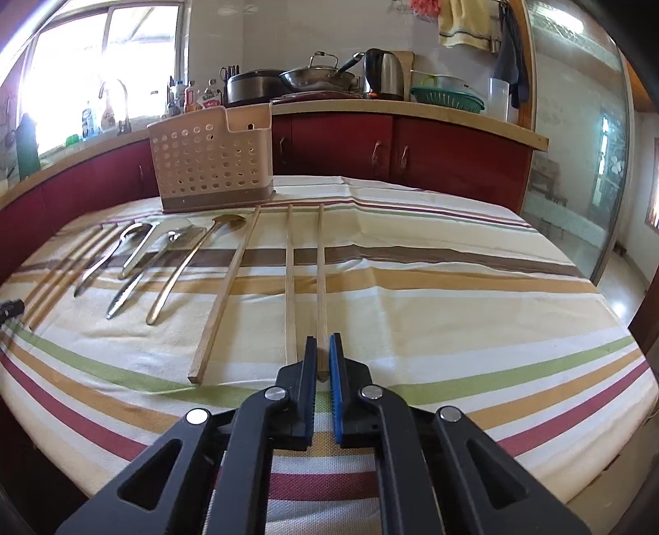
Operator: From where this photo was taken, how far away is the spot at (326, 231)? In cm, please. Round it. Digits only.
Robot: 25
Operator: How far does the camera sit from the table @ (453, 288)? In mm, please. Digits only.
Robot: 174
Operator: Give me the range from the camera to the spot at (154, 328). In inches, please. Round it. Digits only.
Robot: 6
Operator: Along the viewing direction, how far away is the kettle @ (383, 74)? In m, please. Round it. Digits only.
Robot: 0.60
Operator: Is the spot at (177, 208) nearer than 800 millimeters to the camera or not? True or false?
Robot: True
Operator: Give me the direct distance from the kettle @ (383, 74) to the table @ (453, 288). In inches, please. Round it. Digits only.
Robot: 32
